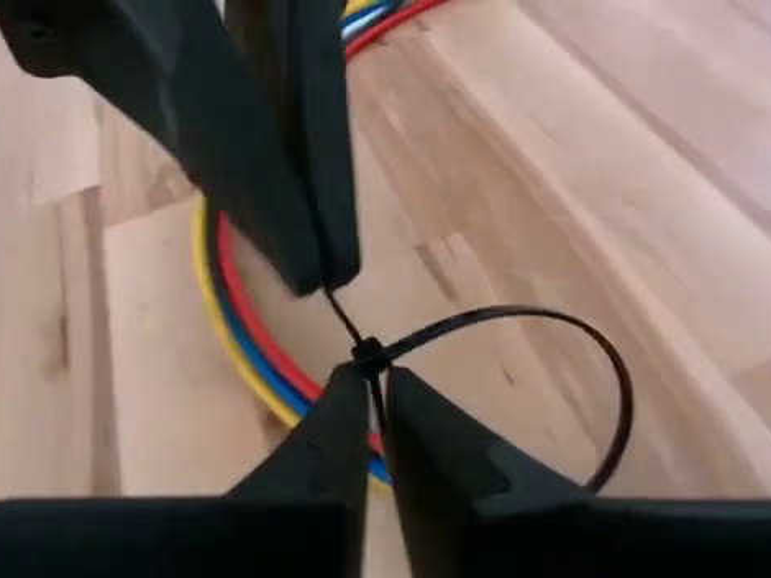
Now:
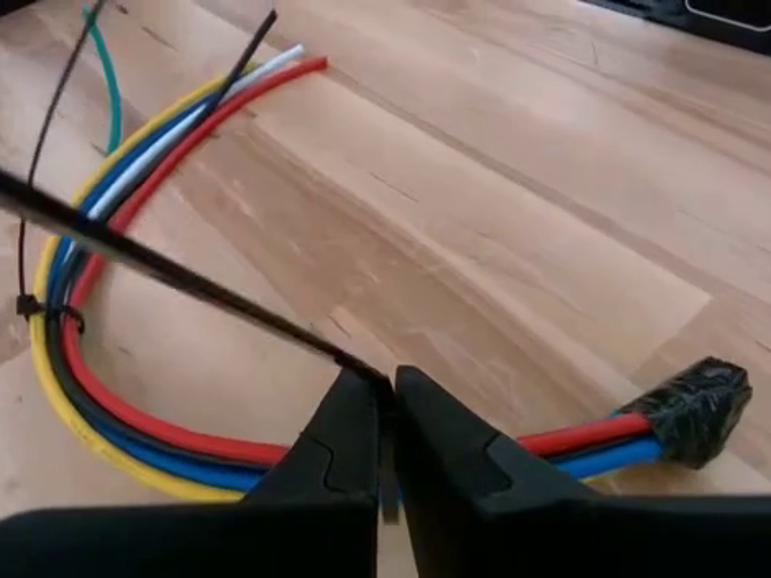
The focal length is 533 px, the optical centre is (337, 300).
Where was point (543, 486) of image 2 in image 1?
on the gripper
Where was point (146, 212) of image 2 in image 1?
hidden
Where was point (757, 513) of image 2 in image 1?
on the gripper
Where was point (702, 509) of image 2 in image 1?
on the gripper
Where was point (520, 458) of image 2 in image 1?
on the gripper
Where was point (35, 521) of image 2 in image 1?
on the gripper
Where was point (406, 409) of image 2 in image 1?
on the gripper
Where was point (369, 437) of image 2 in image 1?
on the gripper
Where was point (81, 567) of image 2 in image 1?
on the gripper
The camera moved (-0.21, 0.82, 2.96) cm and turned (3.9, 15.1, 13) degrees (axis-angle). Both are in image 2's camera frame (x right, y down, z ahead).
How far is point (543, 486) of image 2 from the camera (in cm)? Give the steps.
Match in image 1: it moves with the camera, so can't triangulate
Depth ≈ 6.0 cm
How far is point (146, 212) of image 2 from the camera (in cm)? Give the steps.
Match in image 1: hidden, so can't triangulate
Depth ≈ 20.6 cm
